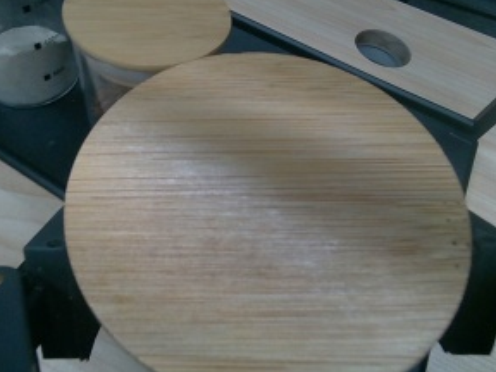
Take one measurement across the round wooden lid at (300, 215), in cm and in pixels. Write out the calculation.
Real size: about 6.1 cm
Endpoints: (64, 215), (467, 215)
Size in pixels = 467 - 64 = 403 px
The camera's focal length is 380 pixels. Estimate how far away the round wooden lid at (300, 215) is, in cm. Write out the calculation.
Distance = focal length * real size / size in pixels = 380 * 6.1 / 403 = 5.8 cm
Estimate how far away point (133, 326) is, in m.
0.048
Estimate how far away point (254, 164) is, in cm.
6.0
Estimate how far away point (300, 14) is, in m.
0.337
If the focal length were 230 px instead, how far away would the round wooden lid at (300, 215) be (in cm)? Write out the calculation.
Distance = focal length * real size / size in pixels = 230 * 6.1 / 403 = 3.5 cm
